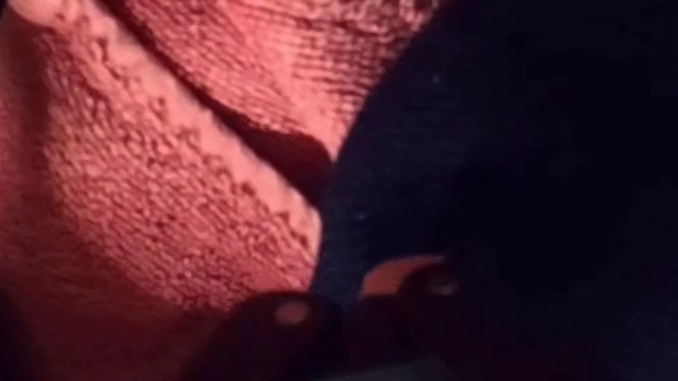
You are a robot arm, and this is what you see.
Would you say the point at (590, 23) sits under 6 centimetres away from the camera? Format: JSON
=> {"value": false}
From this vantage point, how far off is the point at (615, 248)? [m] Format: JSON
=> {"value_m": 0.137}
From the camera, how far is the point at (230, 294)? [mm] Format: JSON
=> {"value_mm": 198}
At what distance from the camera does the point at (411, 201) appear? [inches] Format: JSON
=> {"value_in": 5.8}
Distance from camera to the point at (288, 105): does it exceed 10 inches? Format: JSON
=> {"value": false}
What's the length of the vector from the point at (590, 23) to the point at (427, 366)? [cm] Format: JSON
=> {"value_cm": 6.5}
